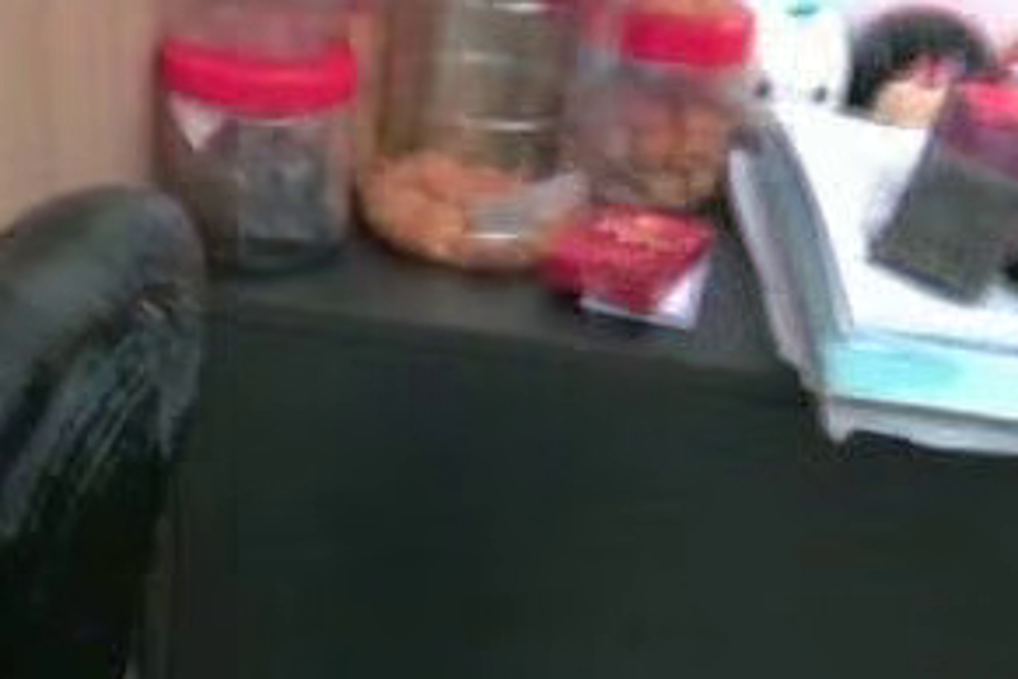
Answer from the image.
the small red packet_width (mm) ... 69
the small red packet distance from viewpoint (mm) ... 735
